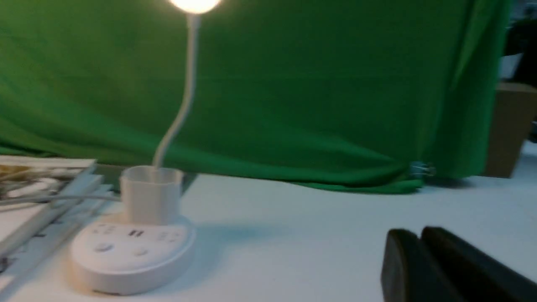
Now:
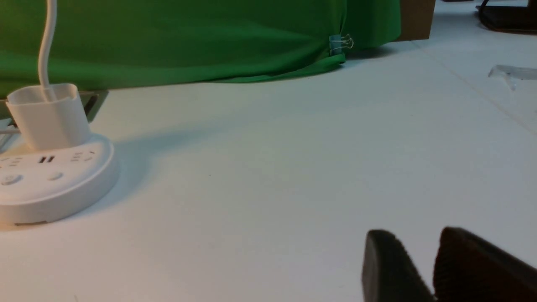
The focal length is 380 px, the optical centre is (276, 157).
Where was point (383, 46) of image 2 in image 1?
[464, 179]
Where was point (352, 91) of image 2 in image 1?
[428, 220]
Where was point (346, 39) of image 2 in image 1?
[428, 167]
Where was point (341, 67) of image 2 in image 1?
[418, 191]
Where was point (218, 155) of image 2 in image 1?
[287, 261]
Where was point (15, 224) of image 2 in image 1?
[93, 290]
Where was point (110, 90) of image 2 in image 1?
[199, 174]
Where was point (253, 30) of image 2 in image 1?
[338, 144]
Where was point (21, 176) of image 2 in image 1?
[112, 245]
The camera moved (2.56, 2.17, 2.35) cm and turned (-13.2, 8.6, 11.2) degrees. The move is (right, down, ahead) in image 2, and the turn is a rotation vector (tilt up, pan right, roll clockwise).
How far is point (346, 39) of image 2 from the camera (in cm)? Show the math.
Match in image 1: (428, 167)
Lens distortion: small
Corrected for the turn = (428, 167) rotated by (13.2, -8.6, -11.2) degrees = (359, 56)
Parallax in y = 56 − 39 = 17 px
Pixels from centre = 56 − 157 = -101 px
Depth = (focal length × move down − pixels from centre × move ahead) / parallax = (380 × 2.17 − (-101) × 2.35) / 17 = (824.6 − (-237.35)) / 17 = 1061.95 / 17 = 62.5 cm
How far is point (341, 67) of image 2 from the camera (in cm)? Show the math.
Match in image 1: (418, 191)
Lens distortion: small
Corrected for the turn = (418, 191) rotated by (13.2, -8.6, -11.2) degrees = (353, 82)
Parallax in y = 82 − 67 = 15 px
Pixels from centre = 82 − 157 = -75 px
Depth = (focal length × move down − pixels from centre × move ahead) / parallax = (380 × 2.17 − (-75) × 2.35) / 15 = (824.6 − (-176.25)) / 15 = 1000.85 / 15 = 66.7 cm
